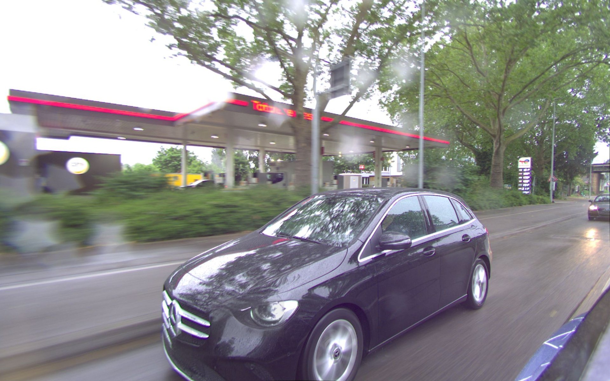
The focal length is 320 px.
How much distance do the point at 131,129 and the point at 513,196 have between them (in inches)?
1126

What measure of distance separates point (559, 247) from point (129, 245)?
10603 mm

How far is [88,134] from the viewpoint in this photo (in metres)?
26.0

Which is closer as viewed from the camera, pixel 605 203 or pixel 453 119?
pixel 605 203

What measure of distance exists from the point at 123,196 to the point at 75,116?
12392mm

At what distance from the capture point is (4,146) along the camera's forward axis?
15.4 m

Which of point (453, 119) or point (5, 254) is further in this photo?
point (453, 119)

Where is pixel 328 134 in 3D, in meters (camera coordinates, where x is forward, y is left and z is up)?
(24.25, -2.12, 3.87)

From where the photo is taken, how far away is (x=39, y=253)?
19.1ft

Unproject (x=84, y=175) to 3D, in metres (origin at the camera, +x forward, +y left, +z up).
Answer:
(26.09, 17.86, 0.89)

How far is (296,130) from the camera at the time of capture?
15393 millimetres

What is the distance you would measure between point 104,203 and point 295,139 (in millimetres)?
8980

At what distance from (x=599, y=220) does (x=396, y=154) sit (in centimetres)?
6318

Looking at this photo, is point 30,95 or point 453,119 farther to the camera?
point 453,119

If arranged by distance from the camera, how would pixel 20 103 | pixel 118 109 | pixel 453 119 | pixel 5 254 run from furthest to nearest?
pixel 453 119 > pixel 118 109 > pixel 20 103 > pixel 5 254

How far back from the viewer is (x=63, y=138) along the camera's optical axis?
27.7 meters

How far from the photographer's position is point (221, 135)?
25.4 m

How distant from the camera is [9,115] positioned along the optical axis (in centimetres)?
1513

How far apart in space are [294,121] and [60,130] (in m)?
19.6

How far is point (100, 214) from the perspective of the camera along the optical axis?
23.6 feet

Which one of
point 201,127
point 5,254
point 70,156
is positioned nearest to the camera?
point 5,254

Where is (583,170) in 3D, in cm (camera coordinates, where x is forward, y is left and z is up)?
(5299, -4746, 275)

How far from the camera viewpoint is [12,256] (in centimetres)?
552
